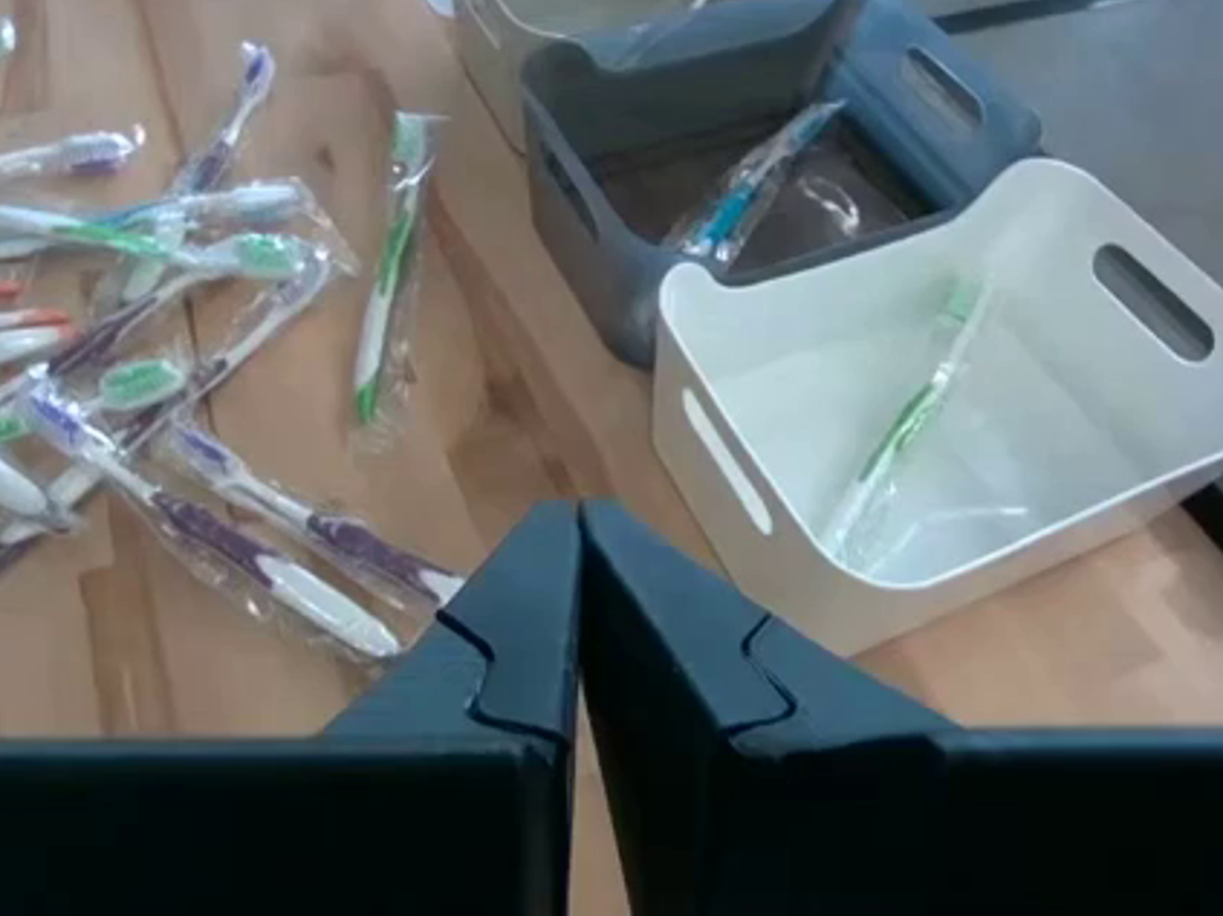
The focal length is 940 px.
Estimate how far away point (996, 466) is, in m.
0.379
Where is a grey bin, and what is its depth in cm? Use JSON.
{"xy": [640, 131], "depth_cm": 47.4}
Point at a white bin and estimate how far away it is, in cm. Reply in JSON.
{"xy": [1091, 423], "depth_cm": 38.9}
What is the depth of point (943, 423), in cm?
39.1
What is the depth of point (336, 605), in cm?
32.9
